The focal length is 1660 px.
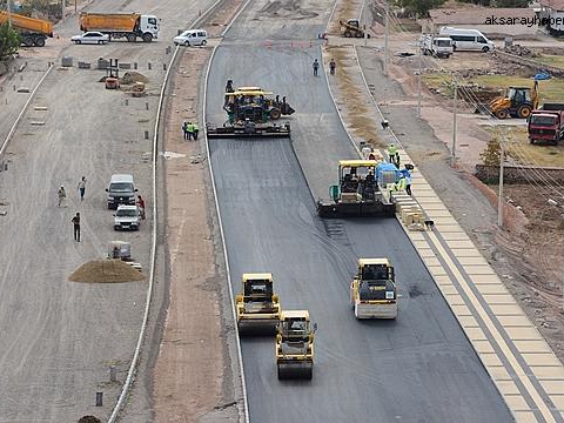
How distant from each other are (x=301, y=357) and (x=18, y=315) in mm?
14878

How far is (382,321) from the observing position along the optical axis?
62.7 metres

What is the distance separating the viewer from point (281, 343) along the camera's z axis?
183ft

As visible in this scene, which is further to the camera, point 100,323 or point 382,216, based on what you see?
point 382,216

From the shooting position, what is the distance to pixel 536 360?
5821 cm

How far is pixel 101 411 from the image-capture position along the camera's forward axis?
2115 inches

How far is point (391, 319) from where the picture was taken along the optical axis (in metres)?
62.8

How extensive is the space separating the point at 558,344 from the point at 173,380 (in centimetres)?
1424

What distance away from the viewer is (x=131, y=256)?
7392cm

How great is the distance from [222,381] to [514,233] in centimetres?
2751

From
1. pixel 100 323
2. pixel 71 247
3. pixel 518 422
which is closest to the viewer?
pixel 518 422

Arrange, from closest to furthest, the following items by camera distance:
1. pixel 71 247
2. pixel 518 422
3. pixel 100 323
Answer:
pixel 518 422, pixel 100 323, pixel 71 247

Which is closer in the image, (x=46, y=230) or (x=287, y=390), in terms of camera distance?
(x=287, y=390)

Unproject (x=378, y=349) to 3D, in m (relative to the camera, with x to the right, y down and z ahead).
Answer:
(3.47, 4.95, 59.35)

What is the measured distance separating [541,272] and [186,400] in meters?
25.0

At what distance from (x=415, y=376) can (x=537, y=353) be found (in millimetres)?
5252

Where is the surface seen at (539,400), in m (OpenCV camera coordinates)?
(8.42, 6.16, 54.06)

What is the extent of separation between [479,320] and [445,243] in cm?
1184

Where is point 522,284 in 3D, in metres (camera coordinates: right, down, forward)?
(9.94, 3.04, 68.53)

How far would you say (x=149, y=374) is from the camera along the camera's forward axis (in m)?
57.2

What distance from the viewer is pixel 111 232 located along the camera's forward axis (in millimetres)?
78790

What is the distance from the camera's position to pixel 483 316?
63.4 meters

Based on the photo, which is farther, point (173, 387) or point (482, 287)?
point (482, 287)
